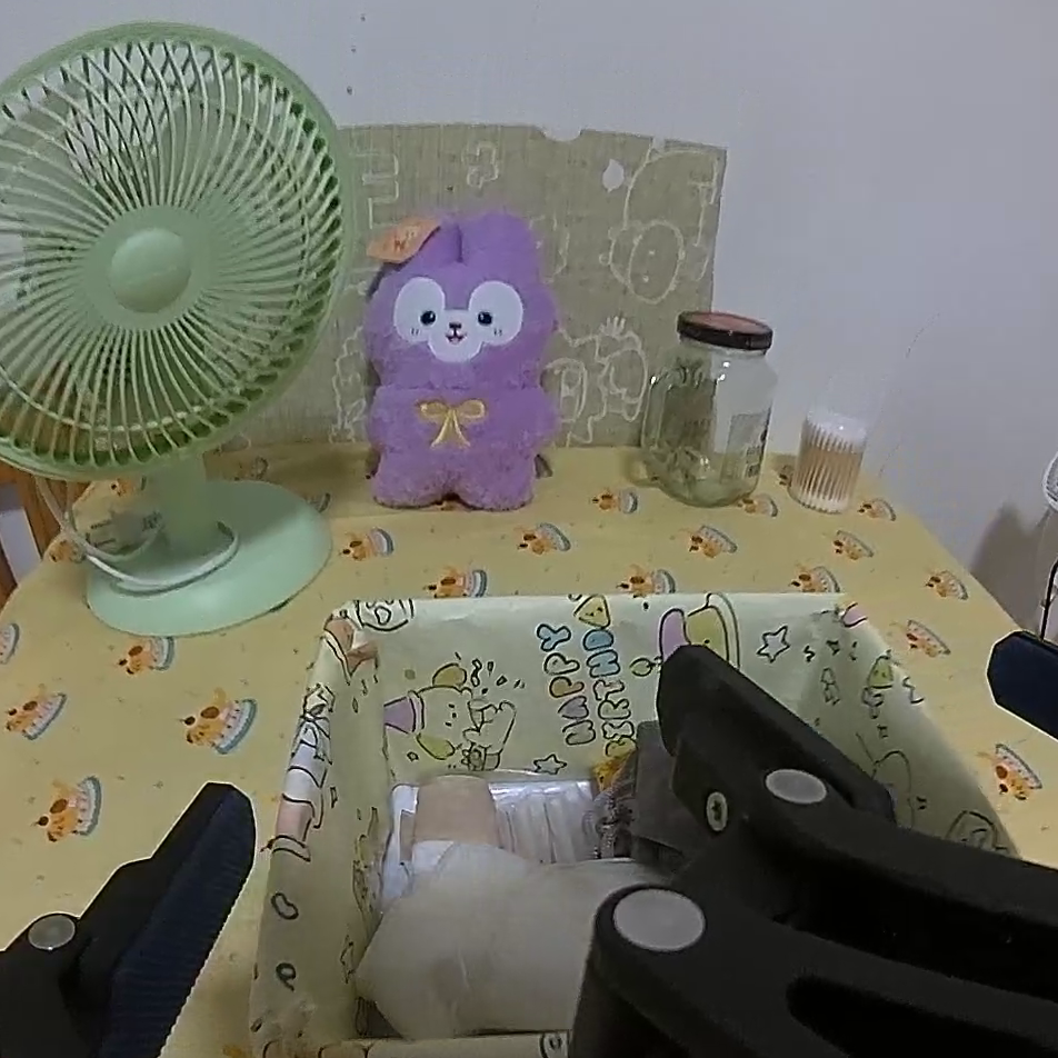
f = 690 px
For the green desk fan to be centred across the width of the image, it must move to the right.
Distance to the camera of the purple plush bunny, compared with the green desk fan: farther.
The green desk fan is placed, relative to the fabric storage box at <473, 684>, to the left in this shot.
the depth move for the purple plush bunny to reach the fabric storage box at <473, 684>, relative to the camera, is closer
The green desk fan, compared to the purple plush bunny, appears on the left side in the image.
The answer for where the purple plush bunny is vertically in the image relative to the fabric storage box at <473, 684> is up.
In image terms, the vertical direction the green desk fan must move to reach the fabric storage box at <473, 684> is down.
